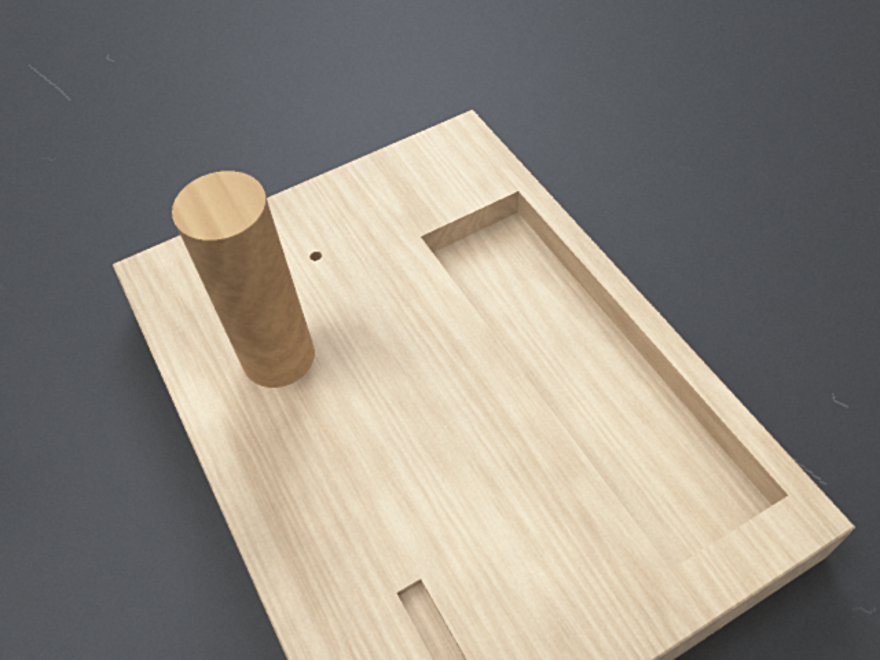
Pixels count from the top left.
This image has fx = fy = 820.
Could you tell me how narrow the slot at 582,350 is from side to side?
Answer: ~1.5 in.
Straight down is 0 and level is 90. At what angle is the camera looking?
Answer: ~35°.
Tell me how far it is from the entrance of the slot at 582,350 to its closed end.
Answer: ~0.4 in.
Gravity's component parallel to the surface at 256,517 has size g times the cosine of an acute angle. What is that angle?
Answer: ~90°.
